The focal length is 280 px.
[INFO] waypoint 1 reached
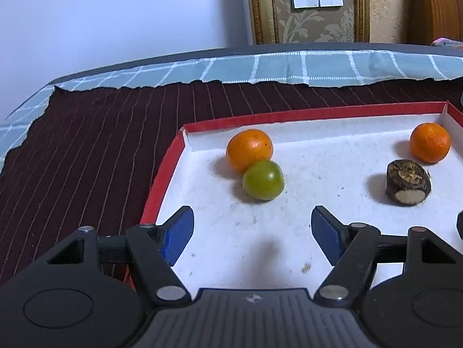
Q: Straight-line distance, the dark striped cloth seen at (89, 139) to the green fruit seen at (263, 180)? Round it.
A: 11 inches
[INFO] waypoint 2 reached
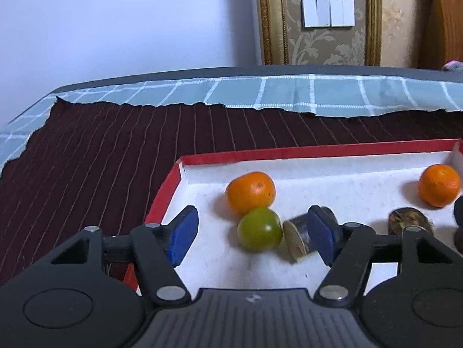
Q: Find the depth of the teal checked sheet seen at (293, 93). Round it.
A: 18 inches
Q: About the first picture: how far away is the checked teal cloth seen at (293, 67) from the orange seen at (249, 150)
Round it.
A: 12 inches
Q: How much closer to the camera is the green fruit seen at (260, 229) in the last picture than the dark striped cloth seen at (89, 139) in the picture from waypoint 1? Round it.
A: 6 inches
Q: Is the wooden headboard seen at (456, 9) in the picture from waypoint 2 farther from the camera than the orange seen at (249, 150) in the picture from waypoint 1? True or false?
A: true
